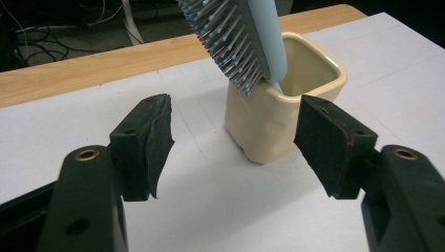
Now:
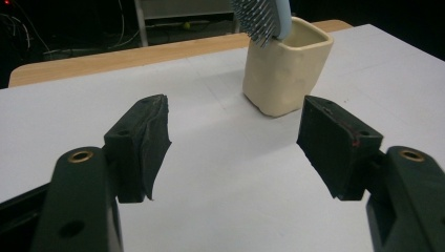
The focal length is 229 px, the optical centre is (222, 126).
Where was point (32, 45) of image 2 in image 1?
[0, 22]
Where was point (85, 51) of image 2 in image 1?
[64, 29]
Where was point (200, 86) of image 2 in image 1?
[172, 115]
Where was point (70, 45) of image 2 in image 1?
[47, 22]
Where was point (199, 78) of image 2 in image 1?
[172, 102]
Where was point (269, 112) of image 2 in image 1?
[256, 159]
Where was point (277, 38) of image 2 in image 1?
[267, 81]
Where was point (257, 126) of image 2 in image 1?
[241, 178]
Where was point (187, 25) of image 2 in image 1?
out of view
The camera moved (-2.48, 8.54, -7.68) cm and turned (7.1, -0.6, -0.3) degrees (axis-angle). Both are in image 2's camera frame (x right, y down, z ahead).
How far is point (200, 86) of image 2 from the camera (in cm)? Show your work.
Match in image 1: (172, 115)
Lens distortion: small
Corrected for the turn = (172, 115) rotated by (-7.1, 0.6, 0.3) degrees = (174, 143)
Disparity in y = 143 - 86 = 57 px
Pixels from centre = 143 - 126 = 17 px
Depth = (focal length × move down - pixels from centre × move ahead) / disparity = (229 × 8.54 - 17 × (-7.68)) / 57 = (1955.66 - (-130.56)) / 57 = 2086.22 / 57 = 36.6 cm
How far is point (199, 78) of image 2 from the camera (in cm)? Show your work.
Match in image 1: (172, 102)
Lens distortion: small
Corrected for the turn = (172, 102) rotated by (-7.1, 0.6, 0.3) degrees = (175, 130)
Disparity in y = 130 - 78 = 52 px
Pixels from centre = 130 - 126 = 4 px
Depth = (focal length × move down - pixels from centre × move ahead) / disparity = (229 × 8.54 - 4 × (-7.68)) / 52 = (1955.66 - (-30.72)) / 52 = 1986.38 / 52 = 38.2 cm
